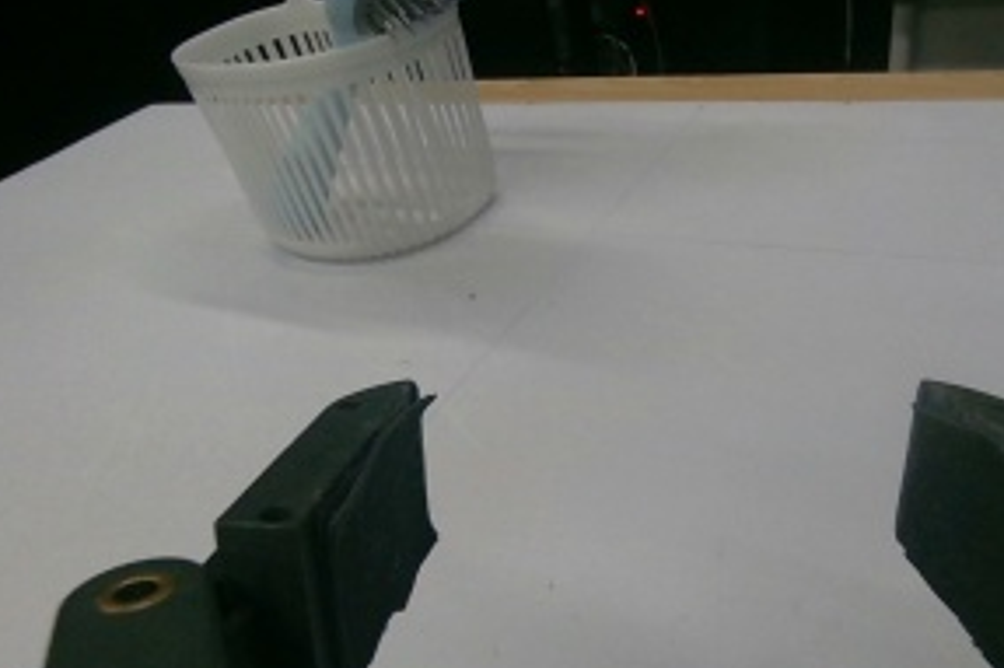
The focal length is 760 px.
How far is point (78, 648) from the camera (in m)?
0.060
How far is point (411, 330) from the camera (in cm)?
30.7
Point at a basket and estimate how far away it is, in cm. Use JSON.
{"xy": [351, 127], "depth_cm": 31.2}
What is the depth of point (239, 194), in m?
0.457
